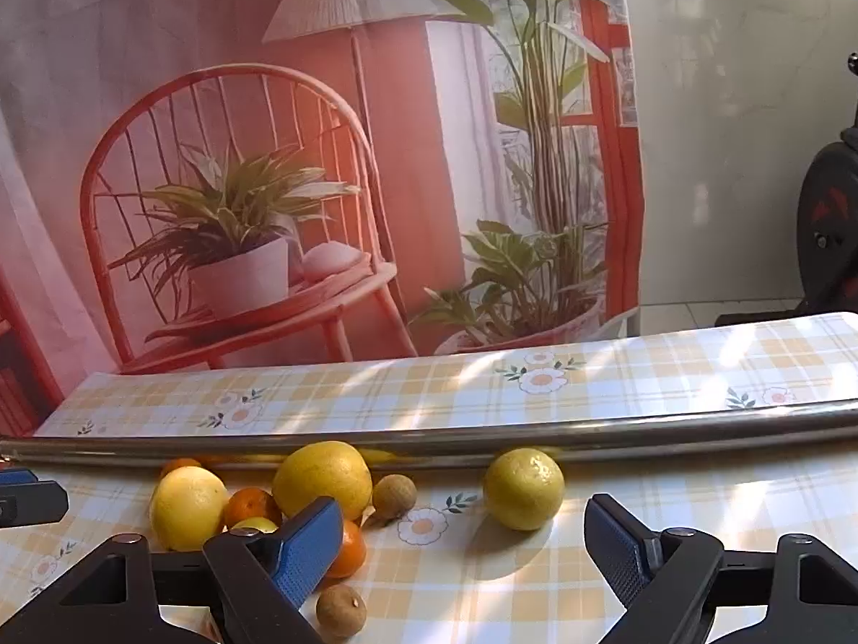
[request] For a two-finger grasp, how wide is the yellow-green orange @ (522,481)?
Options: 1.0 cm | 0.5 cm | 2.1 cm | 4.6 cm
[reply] 4.6 cm
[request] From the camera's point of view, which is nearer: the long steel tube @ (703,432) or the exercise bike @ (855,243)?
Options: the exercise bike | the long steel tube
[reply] the long steel tube
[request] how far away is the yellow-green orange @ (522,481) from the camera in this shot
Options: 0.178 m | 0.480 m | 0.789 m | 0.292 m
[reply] 0.292 m
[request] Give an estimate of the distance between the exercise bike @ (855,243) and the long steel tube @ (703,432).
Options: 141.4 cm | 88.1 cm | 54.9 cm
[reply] 88.1 cm
